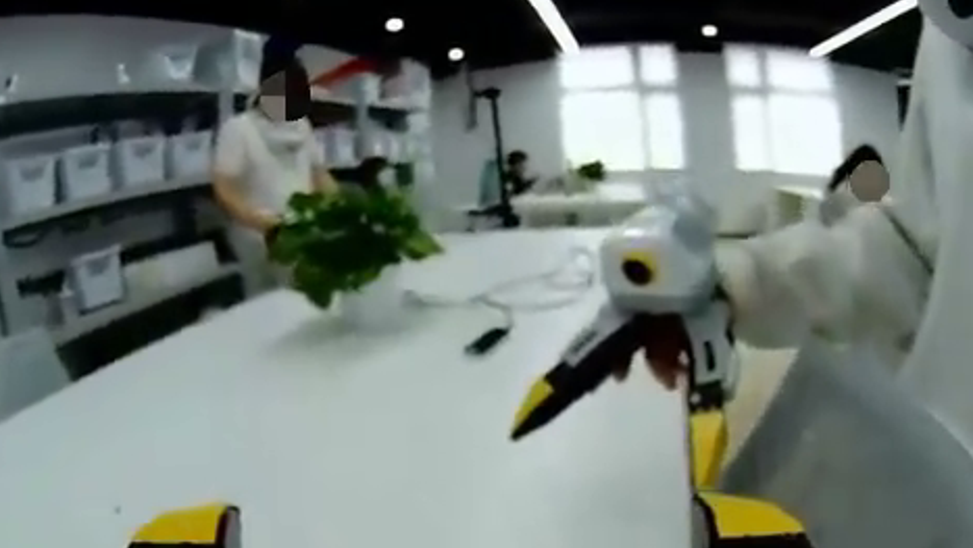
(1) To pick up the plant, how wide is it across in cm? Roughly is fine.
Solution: 28 centimeters
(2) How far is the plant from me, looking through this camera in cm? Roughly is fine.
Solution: 82 centimeters
